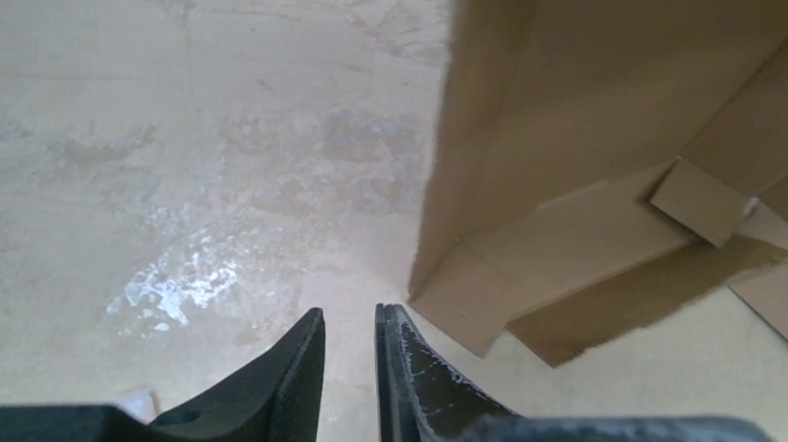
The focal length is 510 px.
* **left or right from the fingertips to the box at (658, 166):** right
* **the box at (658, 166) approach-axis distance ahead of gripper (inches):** 8
